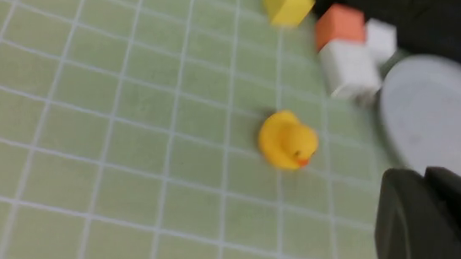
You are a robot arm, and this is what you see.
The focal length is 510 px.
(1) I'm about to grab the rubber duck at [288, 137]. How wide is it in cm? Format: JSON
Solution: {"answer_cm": 5.2}
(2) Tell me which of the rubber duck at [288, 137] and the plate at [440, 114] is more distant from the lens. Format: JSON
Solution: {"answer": "plate"}
